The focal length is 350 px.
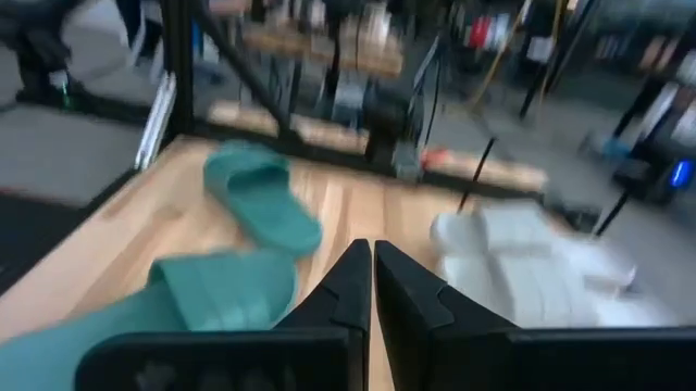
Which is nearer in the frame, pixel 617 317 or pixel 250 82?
pixel 617 317

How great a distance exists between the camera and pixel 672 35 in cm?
348.9

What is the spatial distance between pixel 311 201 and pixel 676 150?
364.5cm

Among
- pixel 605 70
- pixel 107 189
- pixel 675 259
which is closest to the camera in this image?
pixel 107 189

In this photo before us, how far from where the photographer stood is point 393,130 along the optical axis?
606 mm

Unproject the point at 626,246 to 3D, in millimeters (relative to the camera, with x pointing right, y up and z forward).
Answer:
(1947, -371, 2436)

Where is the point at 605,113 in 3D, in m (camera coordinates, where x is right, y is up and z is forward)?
(3.128, 0.959, 4.245)

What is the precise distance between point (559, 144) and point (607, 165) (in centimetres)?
49.8

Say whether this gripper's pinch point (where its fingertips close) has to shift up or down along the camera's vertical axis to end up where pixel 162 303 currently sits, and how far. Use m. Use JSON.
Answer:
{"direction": "down", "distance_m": 0.082}

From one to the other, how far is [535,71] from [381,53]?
353.7 cm

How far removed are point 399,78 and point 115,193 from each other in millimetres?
454

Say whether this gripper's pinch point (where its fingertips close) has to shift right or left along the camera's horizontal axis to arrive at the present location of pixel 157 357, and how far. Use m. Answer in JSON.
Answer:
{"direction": "left", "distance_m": 0.029}

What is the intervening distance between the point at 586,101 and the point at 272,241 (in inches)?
198.72

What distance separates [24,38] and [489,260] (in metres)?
0.74

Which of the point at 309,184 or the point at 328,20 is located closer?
the point at 309,184

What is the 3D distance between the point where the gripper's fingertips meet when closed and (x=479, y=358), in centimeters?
6.6

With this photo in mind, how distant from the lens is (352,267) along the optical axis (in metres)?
0.08

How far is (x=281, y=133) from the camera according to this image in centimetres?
62.7

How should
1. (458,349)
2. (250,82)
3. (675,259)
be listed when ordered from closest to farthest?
(458,349) → (250,82) → (675,259)

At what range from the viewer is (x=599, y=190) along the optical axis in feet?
10.13

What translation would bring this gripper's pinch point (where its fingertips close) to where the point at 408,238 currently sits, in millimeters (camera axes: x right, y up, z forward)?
(80, -49, 415)

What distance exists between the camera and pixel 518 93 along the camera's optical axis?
4.51 meters

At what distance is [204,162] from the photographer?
58.2 centimetres

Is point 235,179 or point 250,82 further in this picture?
point 250,82

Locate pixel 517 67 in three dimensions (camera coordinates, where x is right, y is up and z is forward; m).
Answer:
(2.084, 1.528, 4.307)

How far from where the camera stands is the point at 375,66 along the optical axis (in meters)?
1.49

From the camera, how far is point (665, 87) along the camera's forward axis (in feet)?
11.43
